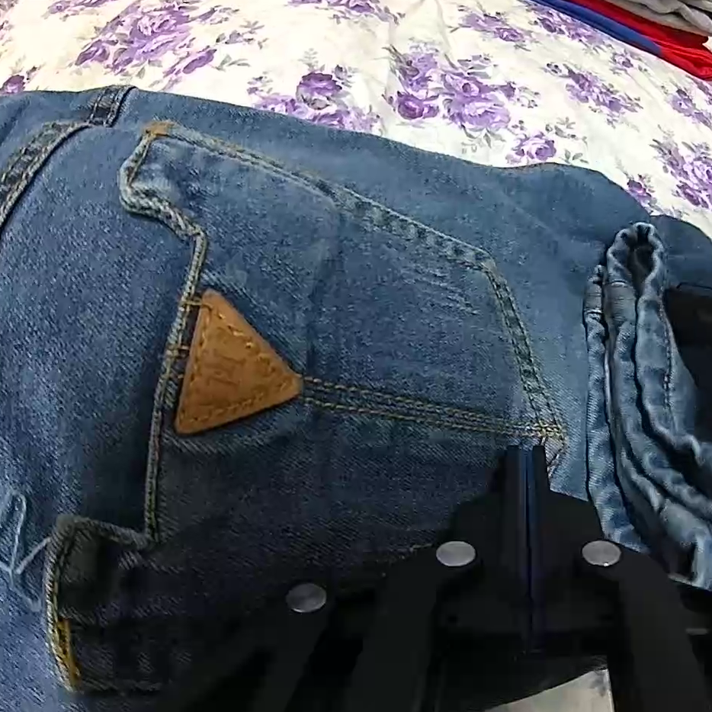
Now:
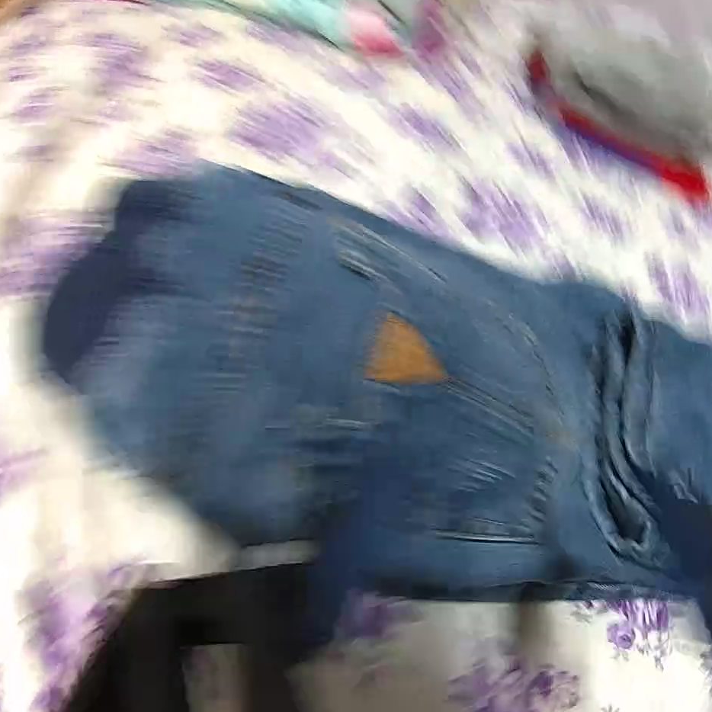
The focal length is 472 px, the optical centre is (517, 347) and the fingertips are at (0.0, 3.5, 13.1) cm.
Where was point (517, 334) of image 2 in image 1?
[467, 270]
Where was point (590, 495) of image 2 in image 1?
[604, 510]
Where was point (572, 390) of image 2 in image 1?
[562, 347]
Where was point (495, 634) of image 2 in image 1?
out of view
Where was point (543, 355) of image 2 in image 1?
[512, 299]
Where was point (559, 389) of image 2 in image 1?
[542, 351]
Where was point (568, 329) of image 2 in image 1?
[552, 248]
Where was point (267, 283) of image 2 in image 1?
out of view
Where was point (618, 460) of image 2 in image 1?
[639, 442]
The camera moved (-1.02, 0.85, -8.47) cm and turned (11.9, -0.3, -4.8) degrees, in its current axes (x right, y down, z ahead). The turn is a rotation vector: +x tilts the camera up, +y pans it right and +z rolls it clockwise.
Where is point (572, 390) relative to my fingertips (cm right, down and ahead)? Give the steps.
In image 1: (562, 347)
Lens distortion: small
Corrected for the turn = (562, 347) rotated by (-11.9, 0.3, 4.8) degrees = (561, 450)
Shift in y = 450 - 390 = 60 px
Pixels from centre = 450 - 347 = 103 px
Depth = (focal length * move down - pixels from centre * move ahead) / shift = (472 * 0.85 - 103 * (-8.47)) / 60 = (401.2 - (-872.41)) / 60 = 1273.61 / 60 = 21.2 cm
Right of the camera = (x - centre x) * depth / focal length = (572 - 517) * 21.2 / 472 = 2.5 cm
Down from the camera = (y - centre y) * depth / focal length = (390 - 347) * 21.2 / 472 = 1.9 cm
Offset = (right, down, depth) - fingertips = (2.5, 1.9, 21.2) - (0.0, 3.5, 13.1) = (2.5, -1.6, 8.1) cm
Between the fingers? no
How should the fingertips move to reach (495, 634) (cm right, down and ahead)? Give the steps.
In image 1: out of view, so can't triangulate
Depth ≈ 14.5 cm
Right of the camera ≈ -0.8 cm
Down from the camera ≈ 10.2 cm
Offset = (right, down, depth) - fingertips = (-0.8, 10.2, 14.5) - (0.0, 3.5, 13.1) = (-0.8, 6.7, 1.4) cm
Between the fingers? no
